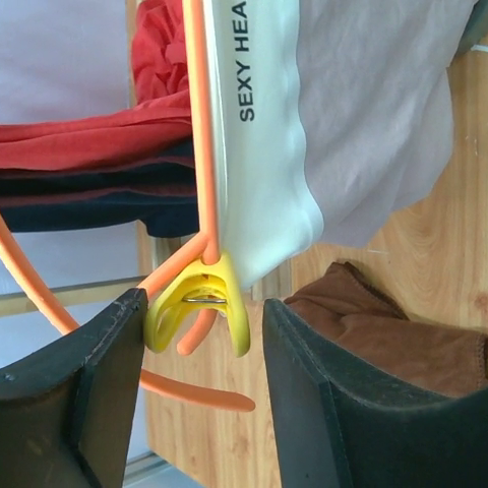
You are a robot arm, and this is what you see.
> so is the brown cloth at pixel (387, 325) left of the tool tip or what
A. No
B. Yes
A
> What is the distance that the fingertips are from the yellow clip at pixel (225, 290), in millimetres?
9 millimetres
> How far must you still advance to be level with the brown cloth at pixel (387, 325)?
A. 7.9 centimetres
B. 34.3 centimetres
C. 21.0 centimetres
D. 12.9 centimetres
D
